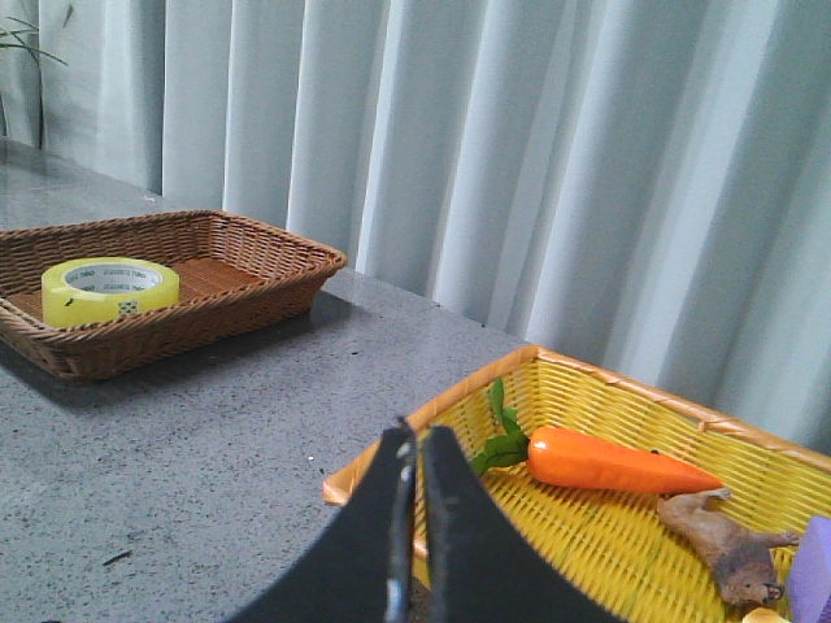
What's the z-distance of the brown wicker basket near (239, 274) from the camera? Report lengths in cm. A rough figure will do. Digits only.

76

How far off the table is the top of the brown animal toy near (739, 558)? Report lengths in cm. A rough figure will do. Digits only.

4

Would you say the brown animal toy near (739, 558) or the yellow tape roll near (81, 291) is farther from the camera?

yellow tape roll

